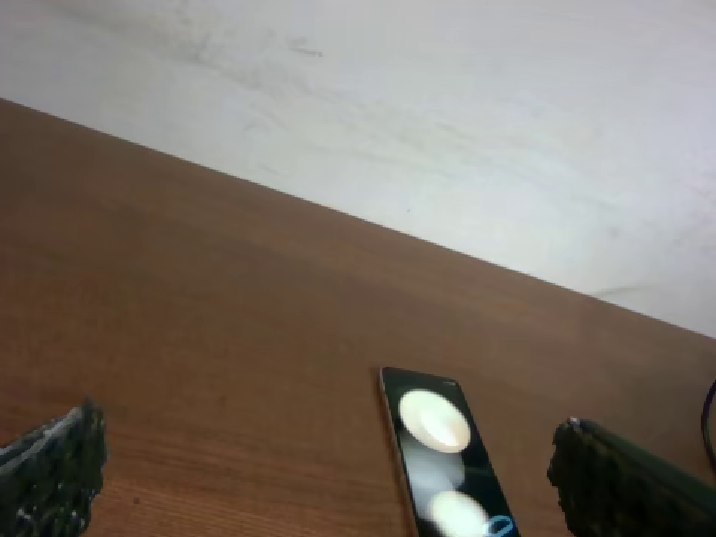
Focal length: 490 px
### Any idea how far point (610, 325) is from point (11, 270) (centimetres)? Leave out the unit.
66

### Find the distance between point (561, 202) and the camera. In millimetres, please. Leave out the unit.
626

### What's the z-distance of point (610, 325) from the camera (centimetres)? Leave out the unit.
64

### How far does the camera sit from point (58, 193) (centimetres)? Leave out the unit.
43

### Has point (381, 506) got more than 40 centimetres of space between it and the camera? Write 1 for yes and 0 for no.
0

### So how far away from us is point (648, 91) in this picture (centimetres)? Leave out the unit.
56

